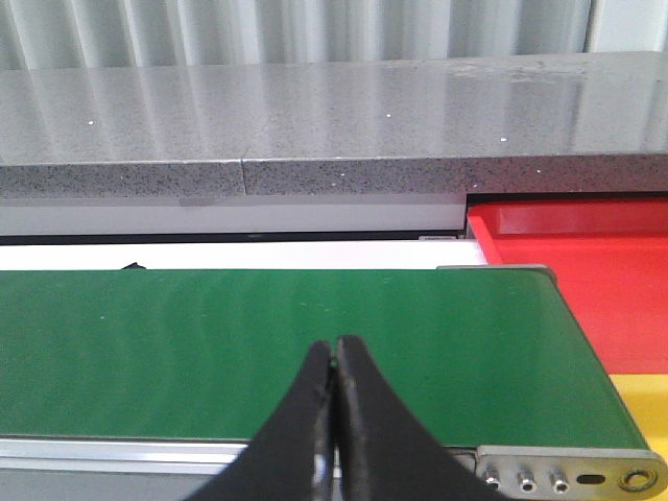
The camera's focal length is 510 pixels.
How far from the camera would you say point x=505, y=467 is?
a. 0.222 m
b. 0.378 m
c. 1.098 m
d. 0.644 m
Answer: a.
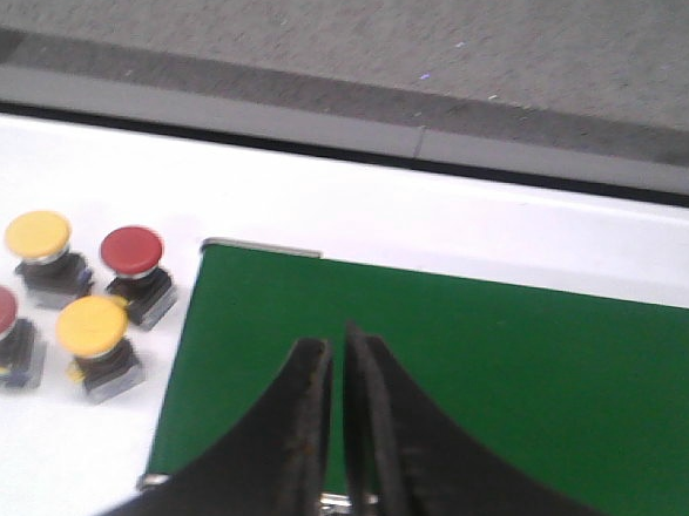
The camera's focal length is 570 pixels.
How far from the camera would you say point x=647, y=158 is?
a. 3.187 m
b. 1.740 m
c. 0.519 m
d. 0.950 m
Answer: c.
